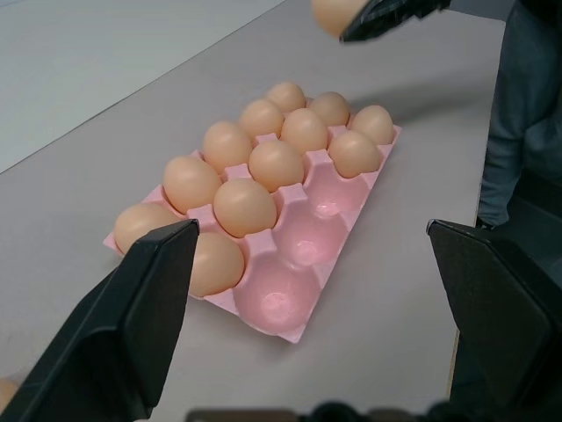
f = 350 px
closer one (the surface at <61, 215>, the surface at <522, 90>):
the surface at <61, 215>
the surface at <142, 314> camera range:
65 millimetres
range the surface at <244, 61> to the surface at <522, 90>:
740 millimetres
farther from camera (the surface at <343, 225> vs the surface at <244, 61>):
the surface at <244, 61>
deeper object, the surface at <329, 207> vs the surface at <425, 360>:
the surface at <329, 207>
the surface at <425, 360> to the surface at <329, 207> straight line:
120 millimetres
